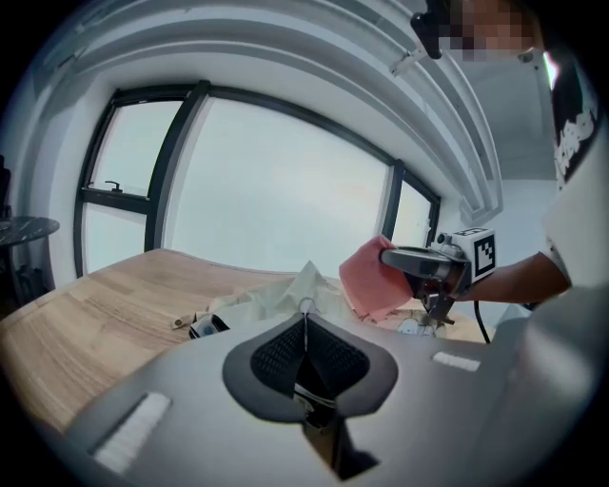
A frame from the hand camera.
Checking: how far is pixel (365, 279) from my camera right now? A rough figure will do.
about 23 cm

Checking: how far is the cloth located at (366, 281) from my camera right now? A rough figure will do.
about 23 cm

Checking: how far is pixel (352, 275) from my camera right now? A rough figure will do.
about 24 cm

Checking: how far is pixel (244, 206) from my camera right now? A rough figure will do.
about 84 cm

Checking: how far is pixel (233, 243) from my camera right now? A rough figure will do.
about 86 cm

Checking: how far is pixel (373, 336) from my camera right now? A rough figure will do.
about 7 cm

